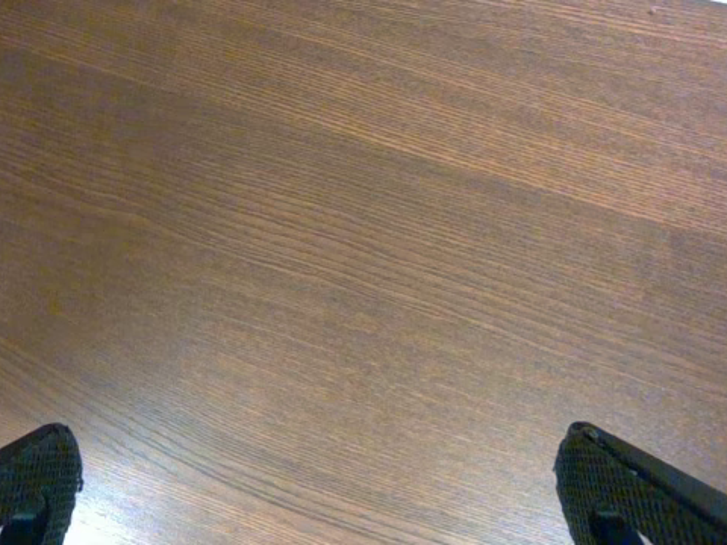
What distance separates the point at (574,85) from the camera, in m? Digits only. 0.353
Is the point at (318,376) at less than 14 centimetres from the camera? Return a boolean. false
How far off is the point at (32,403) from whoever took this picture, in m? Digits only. 0.365
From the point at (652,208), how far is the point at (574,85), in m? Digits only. 0.099
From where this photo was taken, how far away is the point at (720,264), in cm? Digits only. 34.4
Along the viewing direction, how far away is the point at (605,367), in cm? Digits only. 34.5
